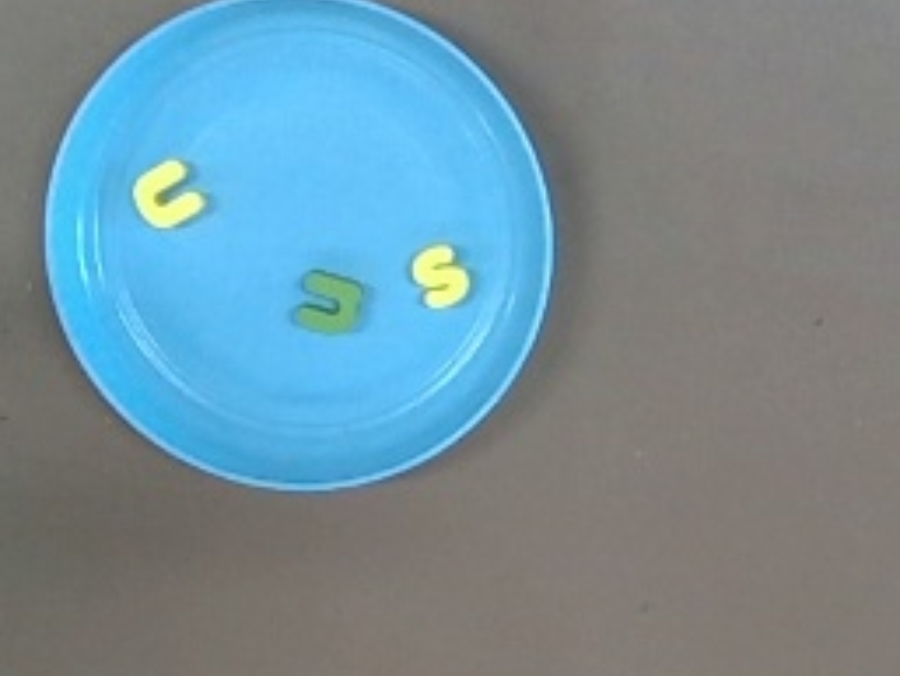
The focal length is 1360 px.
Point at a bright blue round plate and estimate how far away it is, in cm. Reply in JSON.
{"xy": [299, 208], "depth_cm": 54.8}
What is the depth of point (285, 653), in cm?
58.9
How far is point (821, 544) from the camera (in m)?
0.59
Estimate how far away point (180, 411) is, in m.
0.55
